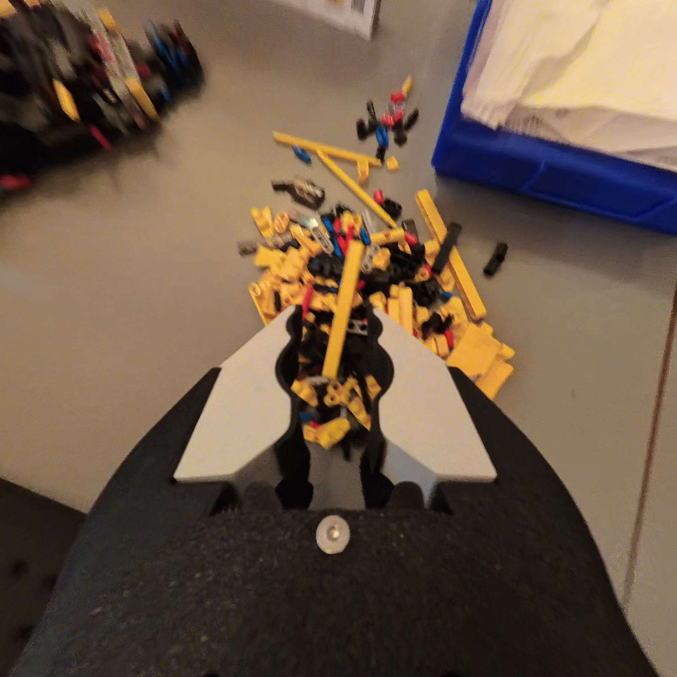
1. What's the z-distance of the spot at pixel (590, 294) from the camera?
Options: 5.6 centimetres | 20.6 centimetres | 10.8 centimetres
20.6 centimetres
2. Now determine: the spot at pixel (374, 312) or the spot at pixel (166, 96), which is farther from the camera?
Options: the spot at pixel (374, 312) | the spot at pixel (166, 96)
the spot at pixel (166, 96)
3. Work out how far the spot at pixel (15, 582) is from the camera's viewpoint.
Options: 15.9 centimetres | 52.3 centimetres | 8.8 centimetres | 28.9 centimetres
15.9 centimetres
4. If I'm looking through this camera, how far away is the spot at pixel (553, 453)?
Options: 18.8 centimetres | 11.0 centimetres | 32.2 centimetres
18.8 centimetres
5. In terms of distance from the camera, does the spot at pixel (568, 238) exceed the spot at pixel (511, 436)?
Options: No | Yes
Yes
